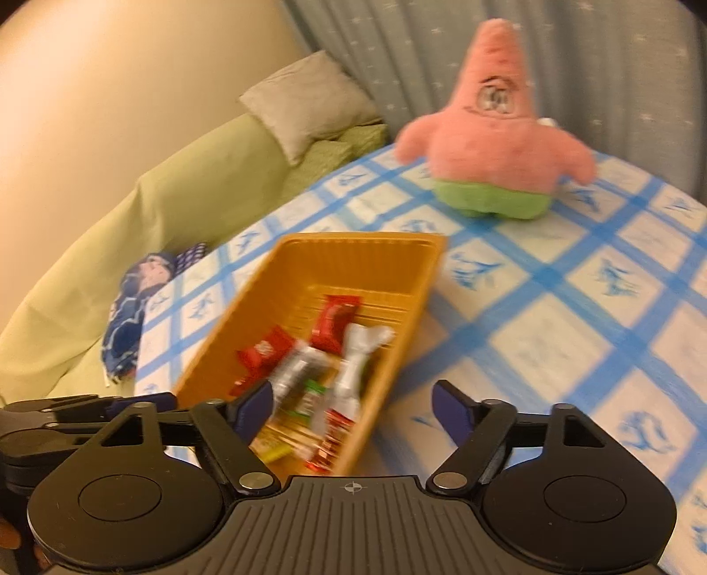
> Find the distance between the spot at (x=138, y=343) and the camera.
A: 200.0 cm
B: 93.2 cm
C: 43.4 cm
B: 93.2 cm
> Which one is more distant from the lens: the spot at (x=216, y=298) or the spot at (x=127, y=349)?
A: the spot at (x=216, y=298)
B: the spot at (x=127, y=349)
B: the spot at (x=127, y=349)
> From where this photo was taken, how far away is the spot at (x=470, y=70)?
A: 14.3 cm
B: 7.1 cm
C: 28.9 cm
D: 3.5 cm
C: 28.9 cm
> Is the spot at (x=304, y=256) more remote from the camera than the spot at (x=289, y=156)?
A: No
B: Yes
A: No
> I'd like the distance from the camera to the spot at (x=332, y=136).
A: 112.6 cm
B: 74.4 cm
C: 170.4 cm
A: 112.6 cm
